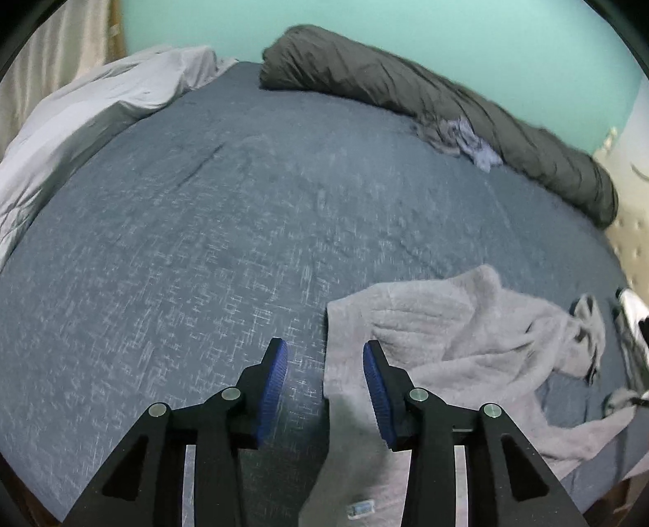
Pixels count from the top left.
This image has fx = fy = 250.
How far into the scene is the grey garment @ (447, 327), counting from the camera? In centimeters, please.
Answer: That's 26.5cm.
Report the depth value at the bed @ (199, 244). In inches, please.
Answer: 11.2in.
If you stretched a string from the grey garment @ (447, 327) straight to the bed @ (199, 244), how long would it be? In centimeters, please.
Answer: It comes to 31.3cm.
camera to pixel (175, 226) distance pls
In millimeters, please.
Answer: About 295mm from the camera.
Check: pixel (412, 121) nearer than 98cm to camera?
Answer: yes
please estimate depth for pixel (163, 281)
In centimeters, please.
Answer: Its depth is about 24.4cm.
